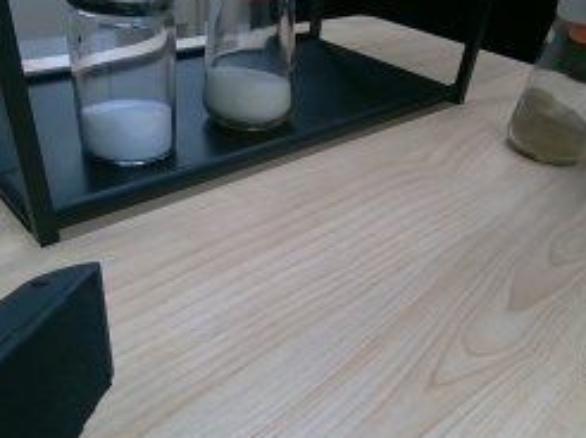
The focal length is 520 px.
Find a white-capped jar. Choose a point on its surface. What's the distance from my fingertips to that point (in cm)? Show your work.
Where the fingertips would meet: pixel (339, 285), depth ≈ 11.4 cm
White-capped jar: pixel (251, 46), depth ≈ 34.7 cm
Forward = object depth - fingertip depth = 34.7 - 11.4 = 23.3 cm
Right of the fingertips ≈ -3.9 cm
Down from the fingertips ≈ -14.5 cm
Total distance = √(forward² + right² + down²) = √(23.3² + (-3.9)² + (-14.5)²) = 27.7 cm
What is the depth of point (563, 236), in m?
0.313
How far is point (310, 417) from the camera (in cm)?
18.7
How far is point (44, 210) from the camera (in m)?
0.254
